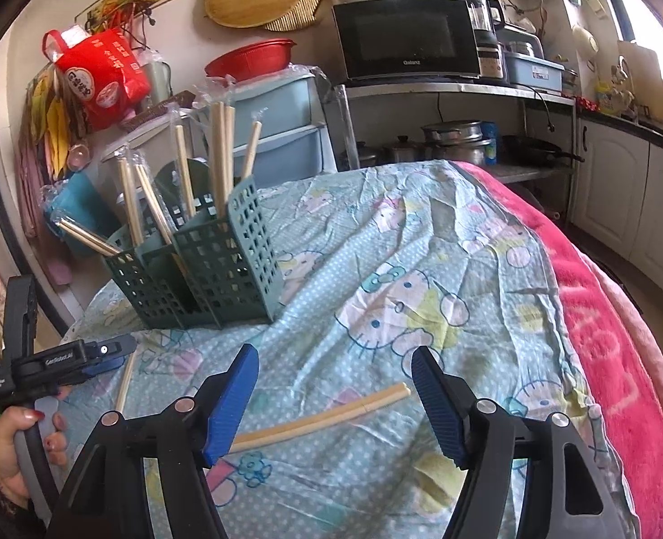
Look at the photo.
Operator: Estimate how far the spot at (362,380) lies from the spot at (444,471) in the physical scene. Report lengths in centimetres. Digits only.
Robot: 8.5
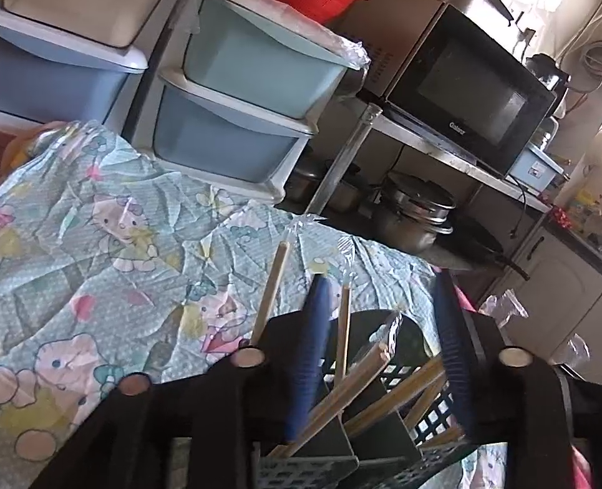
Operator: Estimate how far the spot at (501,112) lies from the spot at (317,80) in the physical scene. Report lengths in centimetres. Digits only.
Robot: 45.5
